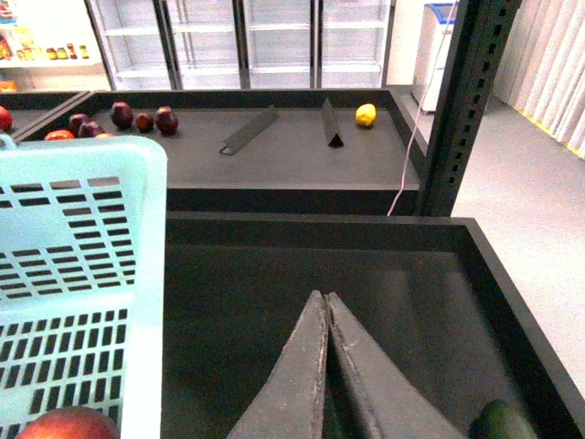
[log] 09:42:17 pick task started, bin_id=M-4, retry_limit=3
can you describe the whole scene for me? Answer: it looks like a store or a mock-up of one, with black display bins in the middle and mostly empty white shelves at the back. a pale mint slotted crate is on the left with a reddish round item in it, and there are dark red items and a yellow one in the bin behind. a dark pointed shape, probably part of the gripper, comes up from the bottom.
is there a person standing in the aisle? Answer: no, there's nobody in view.
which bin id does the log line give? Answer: bin M-4
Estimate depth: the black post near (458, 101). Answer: 594mm.
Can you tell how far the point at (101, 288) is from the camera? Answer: 426mm.
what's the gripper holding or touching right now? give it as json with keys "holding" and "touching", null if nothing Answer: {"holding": null, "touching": null}
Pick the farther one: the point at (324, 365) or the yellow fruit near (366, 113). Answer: The yellow fruit near (366, 113).
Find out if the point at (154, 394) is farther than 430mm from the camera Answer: No.
